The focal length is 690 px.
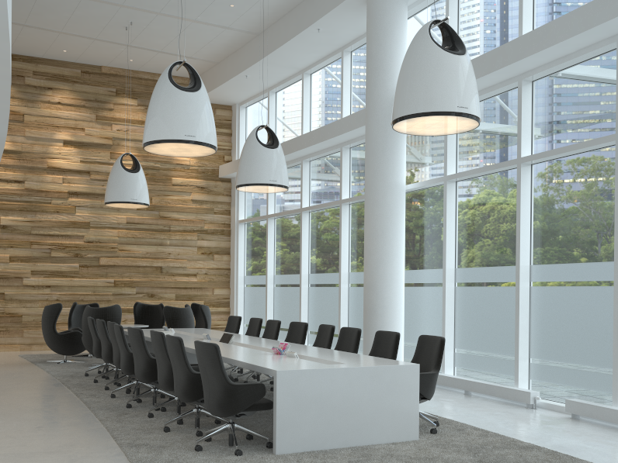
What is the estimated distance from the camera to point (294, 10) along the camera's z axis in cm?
1322

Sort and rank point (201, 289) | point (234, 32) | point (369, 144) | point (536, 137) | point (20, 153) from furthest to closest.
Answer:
point (201, 289) > point (20, 153) > point (234, 32) > point (369, 144) > point (536, 137)

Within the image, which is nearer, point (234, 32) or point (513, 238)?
point (513, 238)

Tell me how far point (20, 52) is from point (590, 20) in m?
12.5

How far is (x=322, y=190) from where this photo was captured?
14371mm

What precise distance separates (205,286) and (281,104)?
4.84 m

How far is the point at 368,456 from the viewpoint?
576cm

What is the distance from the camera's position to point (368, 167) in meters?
11.2

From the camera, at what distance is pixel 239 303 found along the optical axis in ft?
56.6

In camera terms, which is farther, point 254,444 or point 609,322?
point 609,322

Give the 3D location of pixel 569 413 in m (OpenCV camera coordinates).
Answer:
(3.09, 2.16, 8.05)

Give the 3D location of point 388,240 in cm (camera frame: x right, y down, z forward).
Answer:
(125, 15, 1090)

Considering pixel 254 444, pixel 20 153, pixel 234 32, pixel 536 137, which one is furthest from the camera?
pixel 20 153

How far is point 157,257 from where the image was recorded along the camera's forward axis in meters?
16.8

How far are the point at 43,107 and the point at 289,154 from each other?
5.96 metres

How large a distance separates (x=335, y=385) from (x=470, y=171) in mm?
5017

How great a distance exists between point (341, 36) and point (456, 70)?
678cm

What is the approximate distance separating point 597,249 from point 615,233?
458mm

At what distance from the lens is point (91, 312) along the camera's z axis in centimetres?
1204

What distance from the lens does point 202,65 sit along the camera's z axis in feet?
54.2

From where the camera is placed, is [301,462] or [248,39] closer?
[301,462]

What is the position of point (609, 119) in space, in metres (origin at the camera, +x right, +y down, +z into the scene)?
(3.43, -1.27, 8.08)

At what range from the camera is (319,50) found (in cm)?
1384
